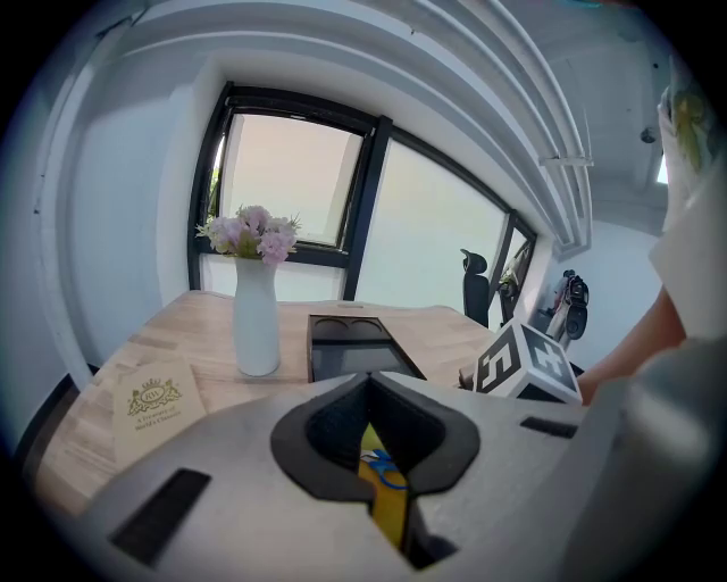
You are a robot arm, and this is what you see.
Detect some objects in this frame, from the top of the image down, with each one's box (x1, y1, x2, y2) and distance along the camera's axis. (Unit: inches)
1. pink flower bouquet: [198, 206, 300, 265]; 7.9 in
2. black office chair: [460, 249, 490, 327]; 42.3 in
3. white vase: [233, 258, 281, 376]; 10.6 in
4. black tray: [308, 315, 426, 382]; 14.2 in

